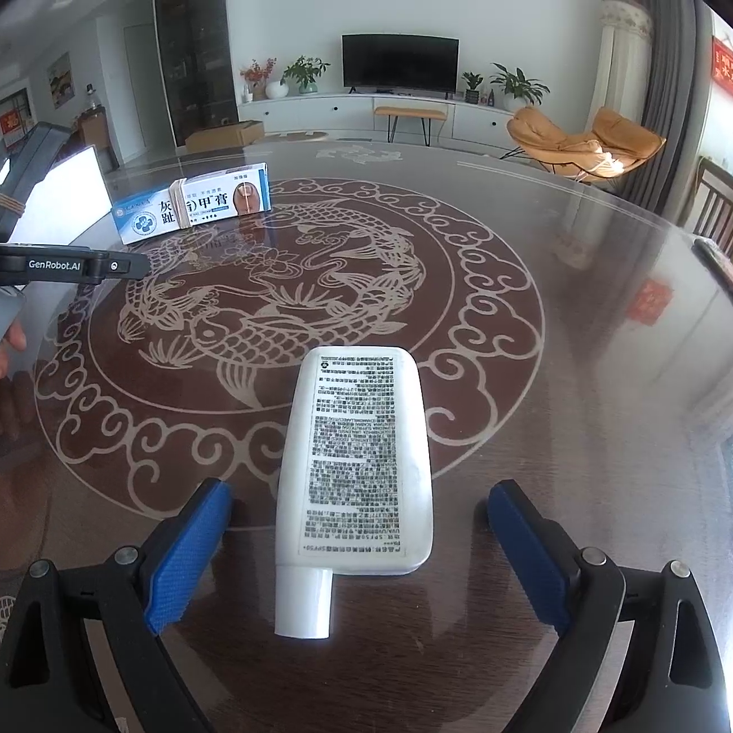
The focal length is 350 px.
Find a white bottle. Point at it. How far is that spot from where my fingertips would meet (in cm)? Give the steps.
Where the fingertips would meet: at (360, 482), depth ~ 12.9 cm
White bottle: at (355, 482), depth ~ 10.5 cm
Forward = object depth - fingertip depth = 10.5 - 12.9 = -2.4 cm
Right of the fingertips ~ -0.2 cm
Down from the fingertips ~ -0.7 cm
Total distance = sqrt(forward**2 + right**2 + down**2) = sqrt((-2.4)**2 + (-0.2)**2 + (-0.7)**2) = 2.5 cm
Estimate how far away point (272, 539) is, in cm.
10.9
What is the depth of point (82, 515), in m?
0.109
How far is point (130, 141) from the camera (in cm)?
278.0
